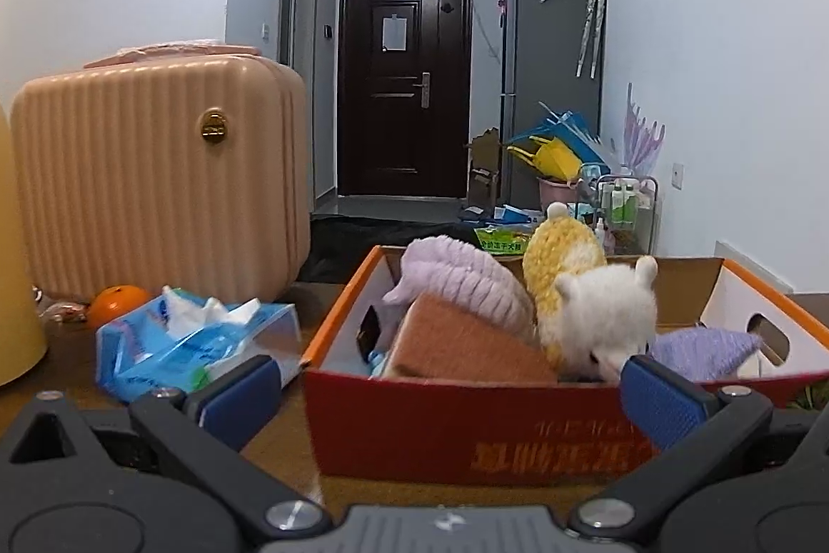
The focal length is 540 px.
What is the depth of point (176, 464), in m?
0.069
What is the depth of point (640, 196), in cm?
194.0
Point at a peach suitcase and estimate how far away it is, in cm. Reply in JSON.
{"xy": [163, 168], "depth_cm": 40.4}
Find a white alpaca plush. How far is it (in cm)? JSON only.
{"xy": [607, 320], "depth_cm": 24.7}
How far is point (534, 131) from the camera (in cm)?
277.8
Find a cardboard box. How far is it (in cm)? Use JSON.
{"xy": [377, 430], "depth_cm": 25.9}
